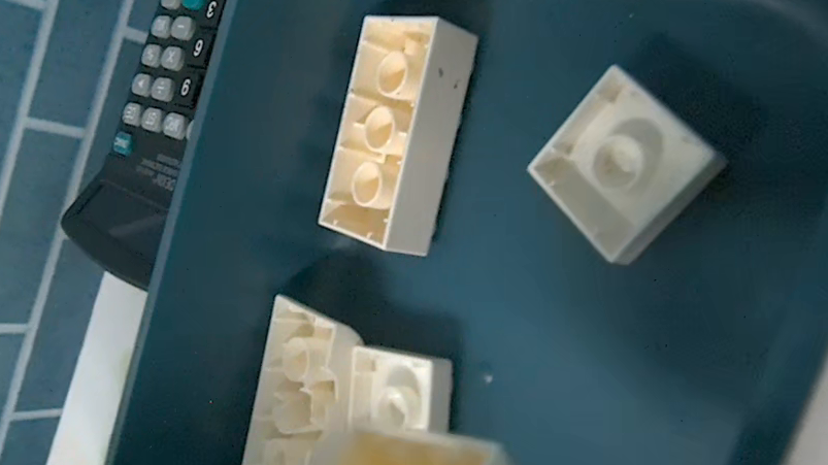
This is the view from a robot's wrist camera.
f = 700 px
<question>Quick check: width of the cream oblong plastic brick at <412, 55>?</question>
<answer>3.5 centimetres, roughly.</answer>
